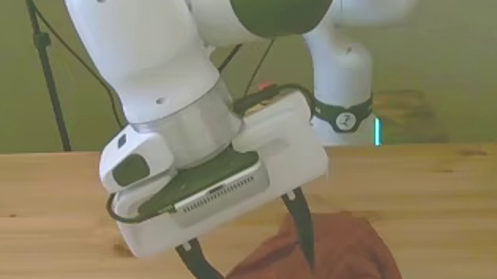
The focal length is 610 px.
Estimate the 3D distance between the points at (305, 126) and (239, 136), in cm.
6.0
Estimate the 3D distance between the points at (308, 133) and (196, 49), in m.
0.126
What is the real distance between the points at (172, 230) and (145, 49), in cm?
17.8
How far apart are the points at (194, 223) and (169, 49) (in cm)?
16.9
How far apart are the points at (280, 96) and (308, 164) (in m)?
0.067
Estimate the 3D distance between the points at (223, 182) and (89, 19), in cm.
18.1
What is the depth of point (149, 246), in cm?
56.9
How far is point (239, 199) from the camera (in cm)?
56.4
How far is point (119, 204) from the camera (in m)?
0.536
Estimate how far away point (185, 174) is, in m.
0.535
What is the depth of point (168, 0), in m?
0.464
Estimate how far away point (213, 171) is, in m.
0.549
